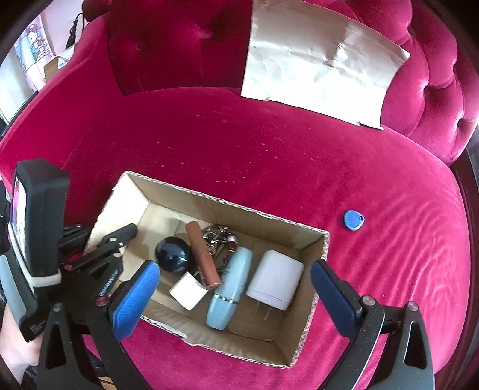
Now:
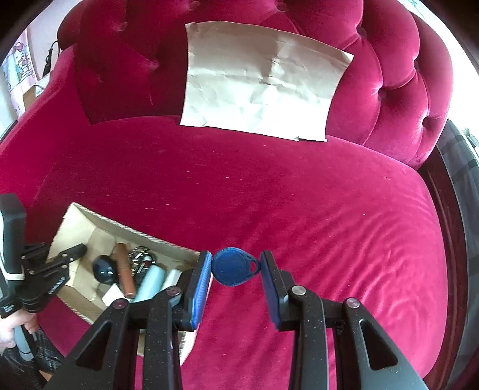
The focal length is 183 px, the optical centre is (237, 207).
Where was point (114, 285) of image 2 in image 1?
[188, 274]
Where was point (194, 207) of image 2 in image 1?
[276, 182]
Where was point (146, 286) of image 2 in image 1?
[233, 272]
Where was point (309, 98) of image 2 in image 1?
[367, 86]
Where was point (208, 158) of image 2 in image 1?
[282, 133]
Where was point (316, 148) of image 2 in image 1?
[376, 135]
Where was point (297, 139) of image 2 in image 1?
[358, 124]
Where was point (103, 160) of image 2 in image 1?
[151, 129]
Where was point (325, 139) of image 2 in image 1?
[381, 127]
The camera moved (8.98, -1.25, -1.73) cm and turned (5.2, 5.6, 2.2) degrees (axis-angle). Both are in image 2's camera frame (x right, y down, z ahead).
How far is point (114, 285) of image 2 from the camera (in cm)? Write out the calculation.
In image 1: (188, 274)
Lens distortion: too large to triangulate
Depth ≈ 17.1 cm
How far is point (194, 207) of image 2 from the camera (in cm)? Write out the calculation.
In image 1: (276, 182)
Lens distortion: small
Without the rotation = (276, 182) rotated by (-5.2, -5.6, -2.2) degrees = (257, 198)
Shift in x = 257 − 194 = 63 px
Pixels from centre = 257 − 237 = 20 px
Depth = (focal length × move right − pixels from centre × move ahead) ÷ shift = (183 × 8.98 − 20 × (-1.73)) ÷ 63 = (1643.34 − (-34.6)) ÷ 63 = 1677.94 ÷ 63 = 26.6 cm
